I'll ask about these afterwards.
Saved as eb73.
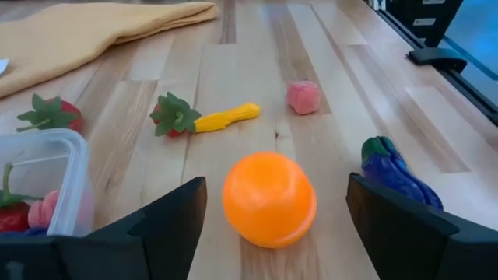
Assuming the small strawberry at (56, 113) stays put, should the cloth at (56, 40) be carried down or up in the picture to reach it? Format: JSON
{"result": "down"}

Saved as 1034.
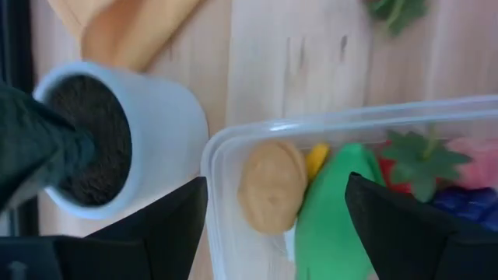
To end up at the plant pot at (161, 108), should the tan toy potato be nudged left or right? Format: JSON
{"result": "left"}

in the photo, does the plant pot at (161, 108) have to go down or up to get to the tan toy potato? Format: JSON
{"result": "down"}

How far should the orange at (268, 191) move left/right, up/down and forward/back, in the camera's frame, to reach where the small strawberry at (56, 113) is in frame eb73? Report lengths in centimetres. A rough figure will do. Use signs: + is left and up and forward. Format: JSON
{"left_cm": 17, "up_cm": 5, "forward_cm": 8}

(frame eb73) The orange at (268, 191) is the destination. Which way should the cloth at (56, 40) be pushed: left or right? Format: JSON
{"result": "right"}

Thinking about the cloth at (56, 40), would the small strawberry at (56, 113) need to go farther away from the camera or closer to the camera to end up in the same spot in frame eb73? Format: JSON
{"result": "farther"}

